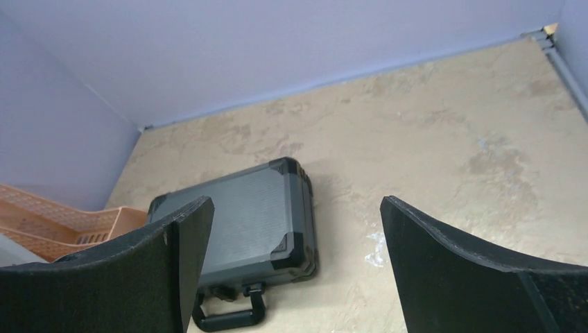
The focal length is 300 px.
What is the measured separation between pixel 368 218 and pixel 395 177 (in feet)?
0.311

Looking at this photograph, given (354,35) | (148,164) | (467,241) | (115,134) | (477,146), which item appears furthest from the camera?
(115,134)

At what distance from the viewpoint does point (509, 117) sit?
1.776 feet

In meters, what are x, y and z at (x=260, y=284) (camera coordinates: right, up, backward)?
(-0.064, -0.182, -0.486)

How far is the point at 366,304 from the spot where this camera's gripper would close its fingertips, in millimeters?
374

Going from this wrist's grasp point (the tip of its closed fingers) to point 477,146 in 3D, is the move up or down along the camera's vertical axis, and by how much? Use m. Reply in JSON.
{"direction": "up", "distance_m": 0.060}

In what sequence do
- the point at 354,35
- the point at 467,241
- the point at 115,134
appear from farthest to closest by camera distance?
the point at 115,134, the point at 354,35, the point at 467,241

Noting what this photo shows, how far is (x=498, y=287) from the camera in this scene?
0.062 m

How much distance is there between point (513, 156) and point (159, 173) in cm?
82.3

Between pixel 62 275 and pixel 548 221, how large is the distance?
1.809ft

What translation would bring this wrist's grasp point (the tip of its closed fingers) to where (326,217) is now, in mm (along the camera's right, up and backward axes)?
(51, -71, -416)

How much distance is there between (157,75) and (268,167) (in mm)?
518

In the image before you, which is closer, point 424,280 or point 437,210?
point 424,280

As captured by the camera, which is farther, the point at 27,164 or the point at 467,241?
the point at 27,164

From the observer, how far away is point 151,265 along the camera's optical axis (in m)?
0.088

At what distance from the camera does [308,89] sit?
0.800 meters

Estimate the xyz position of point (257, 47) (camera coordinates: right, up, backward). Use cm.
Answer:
(-10.4, 30.6, -74.1)

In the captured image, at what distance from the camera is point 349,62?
29.50 inches

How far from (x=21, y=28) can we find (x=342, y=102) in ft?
2.737

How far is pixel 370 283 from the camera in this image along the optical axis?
0.472 metres

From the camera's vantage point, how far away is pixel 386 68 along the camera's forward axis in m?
0.734

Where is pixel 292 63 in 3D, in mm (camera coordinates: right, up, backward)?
(-17, 276, -768)

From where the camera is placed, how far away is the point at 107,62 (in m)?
0.823

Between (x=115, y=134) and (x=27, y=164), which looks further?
(x=115, y=134)

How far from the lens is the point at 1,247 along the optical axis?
18.97 inches

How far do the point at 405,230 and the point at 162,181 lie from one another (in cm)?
80.5

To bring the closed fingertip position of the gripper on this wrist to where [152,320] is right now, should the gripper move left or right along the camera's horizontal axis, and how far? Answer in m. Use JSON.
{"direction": "left", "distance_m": 0.042}
